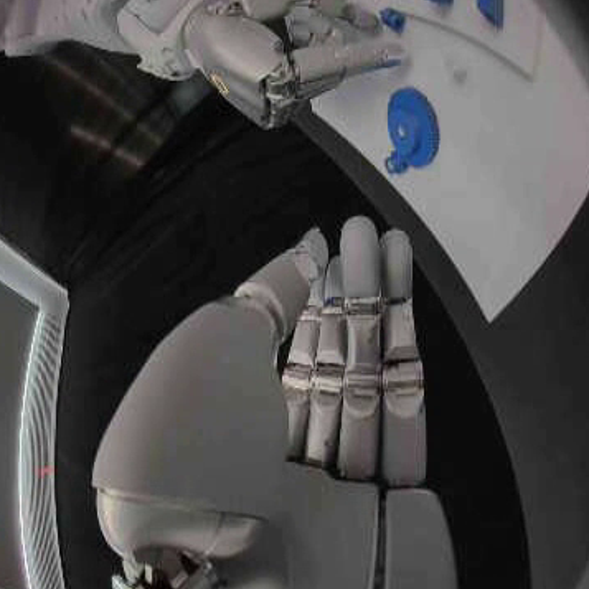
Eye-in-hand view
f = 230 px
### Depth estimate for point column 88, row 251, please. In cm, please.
108.7 centimetres.

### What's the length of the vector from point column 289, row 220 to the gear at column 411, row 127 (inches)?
24.8 inches.

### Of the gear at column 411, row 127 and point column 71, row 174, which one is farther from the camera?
Point column 71, row 174.

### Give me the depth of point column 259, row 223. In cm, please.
81.4 centimetres.

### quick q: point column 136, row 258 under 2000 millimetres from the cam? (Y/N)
Y.

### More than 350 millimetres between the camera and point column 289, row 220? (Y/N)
Y.

